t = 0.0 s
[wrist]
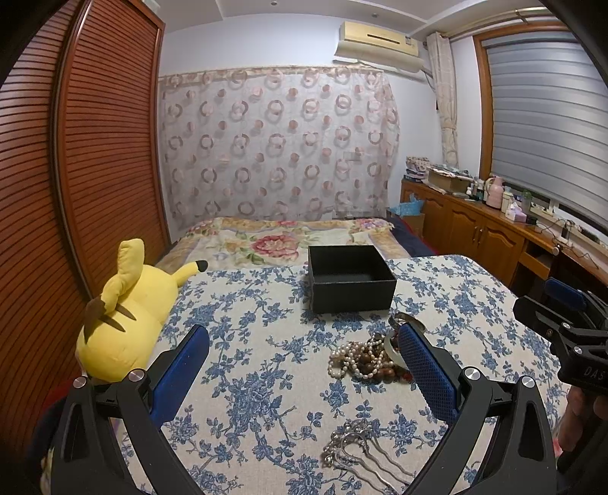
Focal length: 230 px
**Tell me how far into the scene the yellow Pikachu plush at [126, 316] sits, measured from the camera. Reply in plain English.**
The yellow Pikachu plush at [126, 316] lies at roughly 0.44 meters from the camera.

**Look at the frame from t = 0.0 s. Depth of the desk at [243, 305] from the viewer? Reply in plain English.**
Along the camera's viewing axis, the desk at [243, 305] is 0.37 meters out.

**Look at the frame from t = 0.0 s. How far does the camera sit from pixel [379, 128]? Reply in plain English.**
Pixel [379, 128] appears at a camera distance of 1.94 meters.

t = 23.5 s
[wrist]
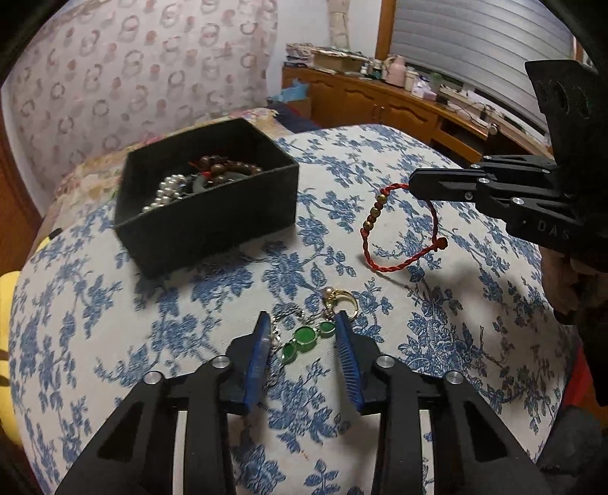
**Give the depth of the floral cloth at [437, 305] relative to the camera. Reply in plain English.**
The floral cloth at [437, 305] is at a depth of 0.15 meters.

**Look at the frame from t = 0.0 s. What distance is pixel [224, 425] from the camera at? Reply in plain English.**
The distance from the camera to pixel [224, 425] is 0.19 meters.

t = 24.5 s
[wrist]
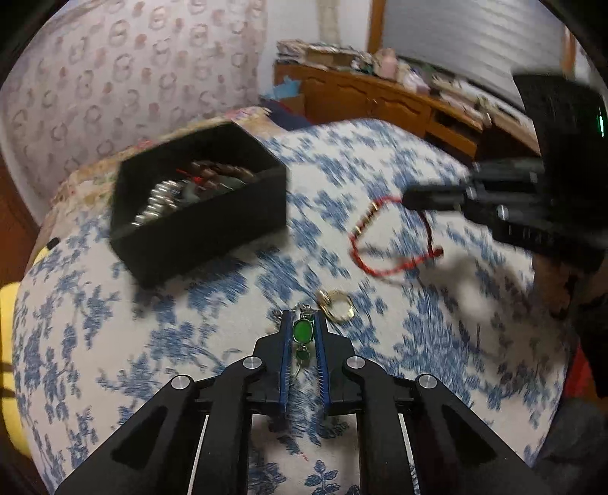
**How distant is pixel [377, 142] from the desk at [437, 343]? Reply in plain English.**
The estimated distance from pixel [377, 142] to the desk at [437, 343] is 0.30 meters.

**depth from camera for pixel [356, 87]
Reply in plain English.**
Along the camera's viewing axis, pixel [356, 87] is 1.19 meters out.

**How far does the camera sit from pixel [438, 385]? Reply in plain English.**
Relative to the camera, pixel [438, 385] sits at a depth of 0.06 meters.

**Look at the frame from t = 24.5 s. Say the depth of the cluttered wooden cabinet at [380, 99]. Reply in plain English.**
Measured from the camera, the cluttered wooden cabinet at [380, 99] is 1.12 meters away.

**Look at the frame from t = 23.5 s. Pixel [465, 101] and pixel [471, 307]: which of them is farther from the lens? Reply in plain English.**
When pixel [465, 101] and pixel [471, 307] are compared by camera distance, the farther is pixel [465, 101].

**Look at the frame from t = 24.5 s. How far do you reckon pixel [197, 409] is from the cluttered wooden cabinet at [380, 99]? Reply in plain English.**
Measured in 3D, the distance from pixel [197, 409] to the cluttered wooden cabinet at [380, 99] is 1.55 meters.

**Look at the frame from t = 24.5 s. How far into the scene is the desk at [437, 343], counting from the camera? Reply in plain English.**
The range from the camera to the desk at [437, 343] is 0.13 meters.

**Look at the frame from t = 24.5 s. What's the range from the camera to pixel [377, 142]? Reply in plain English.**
In camera coordinates, pixel [377, 142] has a depth of 0.32 meters.

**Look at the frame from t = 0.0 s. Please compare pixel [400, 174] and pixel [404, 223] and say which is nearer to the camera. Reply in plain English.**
Between pixel [404, 223] and pixel [400, 174], the nearer to the camera turns out to be pixel [404, 223].

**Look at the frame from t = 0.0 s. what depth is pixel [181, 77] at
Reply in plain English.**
The distance between the lens and pixel [181, 77] is 1.46 meters.

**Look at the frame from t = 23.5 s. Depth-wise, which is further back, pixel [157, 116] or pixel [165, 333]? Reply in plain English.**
Between pixel [165, 333] and pixel [157, 116], the one that lies farther from the camera is pixel [157, 116].

